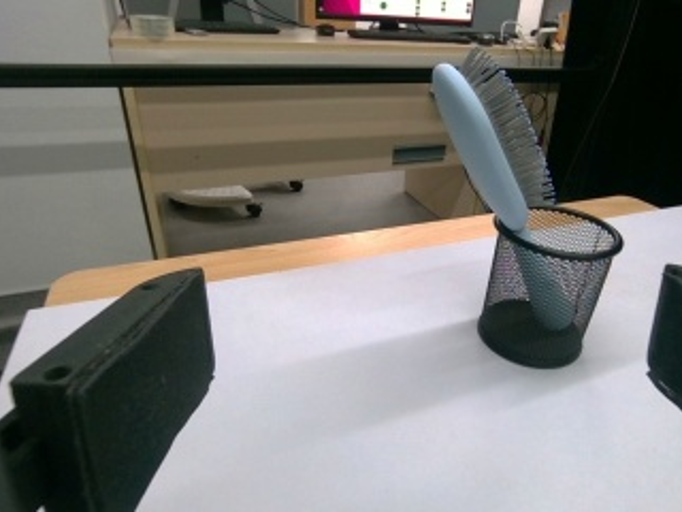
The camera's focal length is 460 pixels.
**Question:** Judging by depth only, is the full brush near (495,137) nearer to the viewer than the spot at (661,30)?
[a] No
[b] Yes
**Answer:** b

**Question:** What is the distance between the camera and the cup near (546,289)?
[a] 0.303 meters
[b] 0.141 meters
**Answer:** a

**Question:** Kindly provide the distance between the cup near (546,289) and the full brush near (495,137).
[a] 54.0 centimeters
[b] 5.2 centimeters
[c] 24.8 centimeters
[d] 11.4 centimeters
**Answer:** d

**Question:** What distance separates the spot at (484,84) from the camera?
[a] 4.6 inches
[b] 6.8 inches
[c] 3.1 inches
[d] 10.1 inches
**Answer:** d

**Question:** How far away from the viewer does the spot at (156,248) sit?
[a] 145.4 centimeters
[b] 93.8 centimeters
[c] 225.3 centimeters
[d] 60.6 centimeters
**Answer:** a

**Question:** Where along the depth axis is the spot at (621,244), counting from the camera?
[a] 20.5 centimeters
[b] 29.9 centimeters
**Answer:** b

